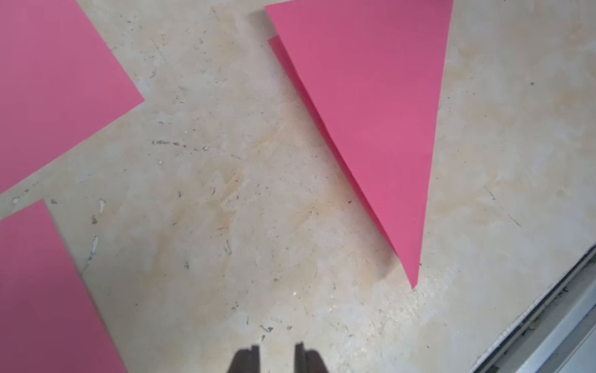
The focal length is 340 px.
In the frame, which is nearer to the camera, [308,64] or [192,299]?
[192,299]

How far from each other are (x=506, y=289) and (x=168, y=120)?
244 mm

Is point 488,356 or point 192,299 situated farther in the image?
point 488,356

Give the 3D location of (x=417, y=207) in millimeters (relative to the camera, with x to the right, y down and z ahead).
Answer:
(78, 12, 239)

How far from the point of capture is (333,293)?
0.711 ft

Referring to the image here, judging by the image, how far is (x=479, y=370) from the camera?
0.235 m

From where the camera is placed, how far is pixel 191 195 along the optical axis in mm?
204

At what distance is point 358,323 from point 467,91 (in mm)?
175

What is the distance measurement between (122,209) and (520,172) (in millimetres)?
271

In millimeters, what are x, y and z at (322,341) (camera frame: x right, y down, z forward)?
(13, 84, 211)

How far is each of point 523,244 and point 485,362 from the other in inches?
3.08

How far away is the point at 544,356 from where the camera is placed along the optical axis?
0.794 ft

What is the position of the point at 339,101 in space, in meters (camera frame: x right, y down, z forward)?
(0.028, -0.055, 0.238)

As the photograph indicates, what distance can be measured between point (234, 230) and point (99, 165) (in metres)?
0.089

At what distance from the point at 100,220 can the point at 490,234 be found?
0.251m

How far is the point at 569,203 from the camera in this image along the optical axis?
26.9 centimetres

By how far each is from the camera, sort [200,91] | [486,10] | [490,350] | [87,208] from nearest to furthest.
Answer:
[87,208] < [200,91] < [490,350] < [486,10]

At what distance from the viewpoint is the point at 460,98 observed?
0.858 feet

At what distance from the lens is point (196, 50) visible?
0.720ft

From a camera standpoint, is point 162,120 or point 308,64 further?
point 308,64

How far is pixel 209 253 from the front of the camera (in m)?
0.202

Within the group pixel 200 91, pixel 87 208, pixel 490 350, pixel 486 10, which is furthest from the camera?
pixel 486 10

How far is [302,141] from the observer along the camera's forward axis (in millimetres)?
227
